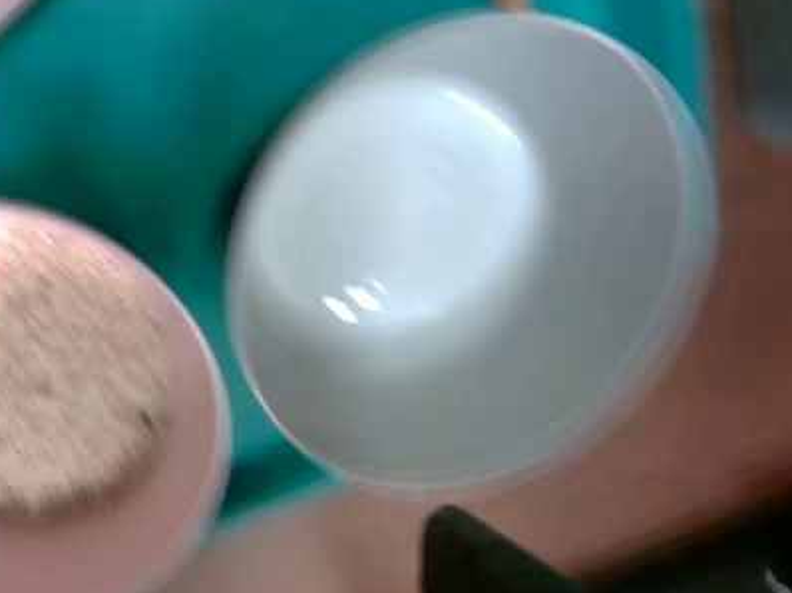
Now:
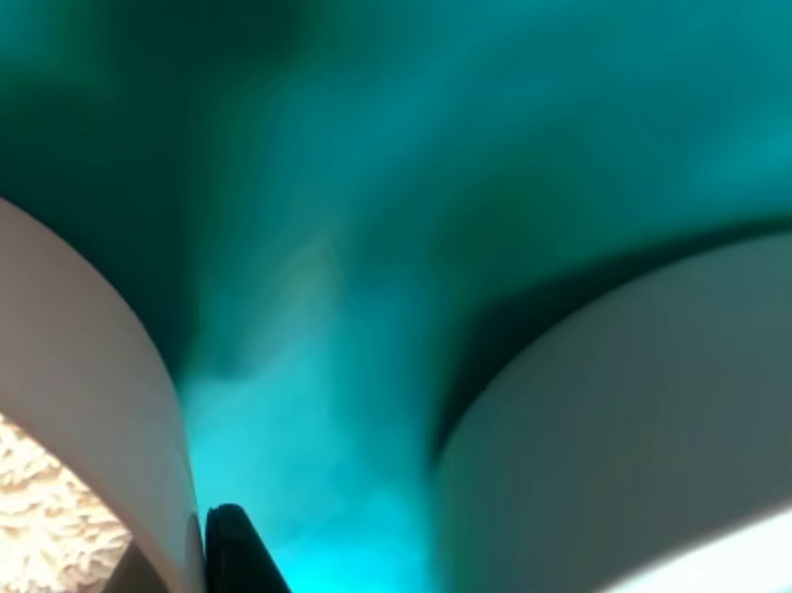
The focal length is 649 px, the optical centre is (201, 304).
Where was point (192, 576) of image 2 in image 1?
on the gripper
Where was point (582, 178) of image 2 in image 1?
[223, 119]
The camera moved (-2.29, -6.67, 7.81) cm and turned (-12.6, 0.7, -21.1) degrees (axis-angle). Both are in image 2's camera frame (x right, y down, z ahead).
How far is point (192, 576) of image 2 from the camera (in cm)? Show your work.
Match in image 1: it moves with the camera, so can't triangulate
Depth ≈ 7.3 cm
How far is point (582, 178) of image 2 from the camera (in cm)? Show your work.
Match in image 1: (223, 119)
Lens distortion: small
Without the rotation = (223, 119) rotated by (12.6, -0.7, 21.1) degrees = (315, -23)
Parallax in x = 315 - 582 = -267 px
Pixels from centre = 315 - 201 = 114 px
Depth = (focal length * move right - pixels from centre * move ahead) / parallax = (649 * (-2.29) - 114 * 7.81) / (-267) = (-1486.21 - 890.34) / (-267) = -2376.55 / (-267) = 8.9 cm
